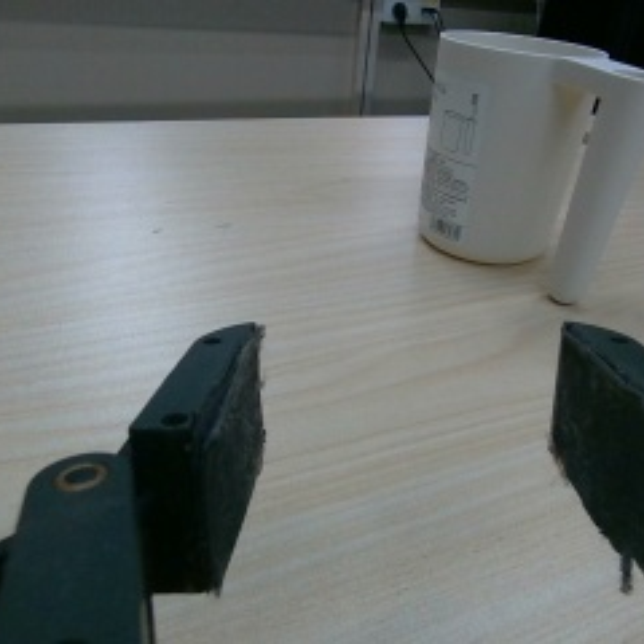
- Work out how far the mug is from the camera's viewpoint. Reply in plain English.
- 9.6 in, roughly.
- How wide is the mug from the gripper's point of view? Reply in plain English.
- Around 3.5 in across.
